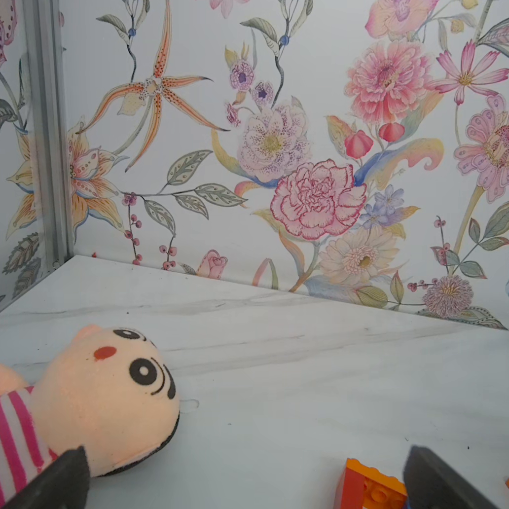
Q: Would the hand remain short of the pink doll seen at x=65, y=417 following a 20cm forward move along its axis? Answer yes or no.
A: No.
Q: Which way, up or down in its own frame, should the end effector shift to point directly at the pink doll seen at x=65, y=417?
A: down
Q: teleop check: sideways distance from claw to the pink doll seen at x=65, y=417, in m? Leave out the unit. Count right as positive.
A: -0.120
